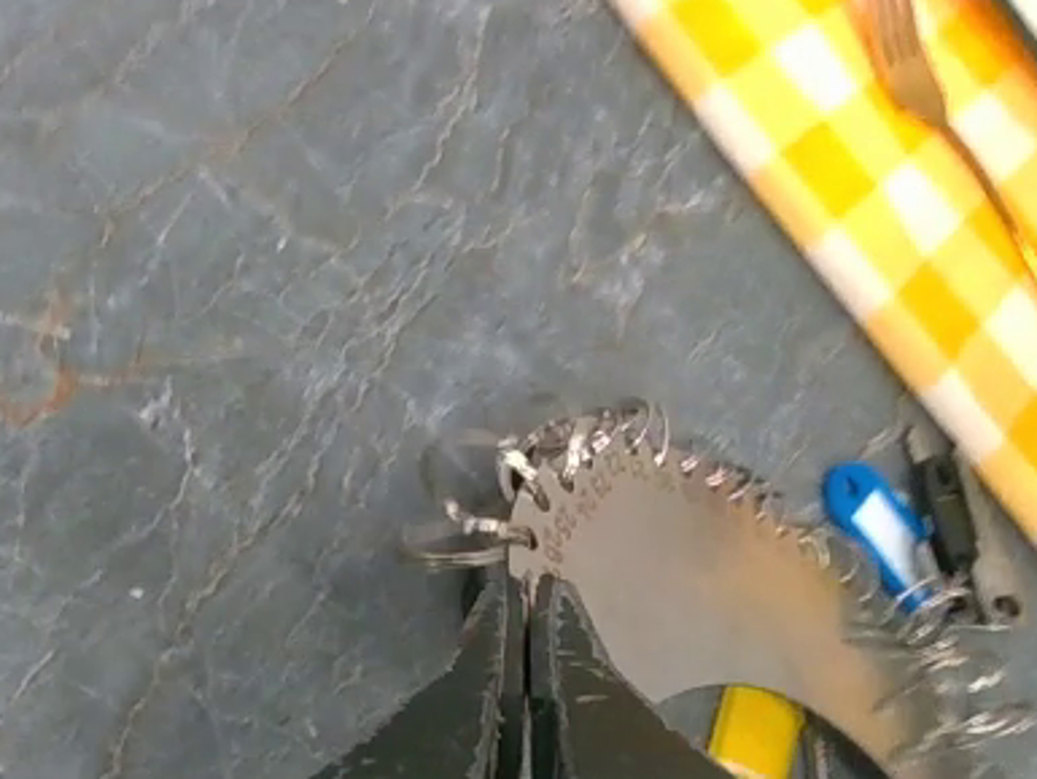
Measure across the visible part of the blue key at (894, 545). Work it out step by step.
True size ≈ 4.4 cm
Edge pixels: (835, 467), (933, 596)
Size in pixels = sqrt((933 - 835)^2 + (596 - 467)^2) = 162 px
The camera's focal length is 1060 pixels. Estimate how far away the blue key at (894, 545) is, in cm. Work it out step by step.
Distance = focal length * true size / size in pixels = 1060 * 4.4 / 162 = 28.8 cm
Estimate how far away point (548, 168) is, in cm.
28.0
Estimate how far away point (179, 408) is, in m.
0.226
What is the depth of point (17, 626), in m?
0.203
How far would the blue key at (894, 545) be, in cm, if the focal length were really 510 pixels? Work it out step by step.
Distance = focal length * true size / size in pixels = 510 * 4.4 / 162 = 13.9 cm
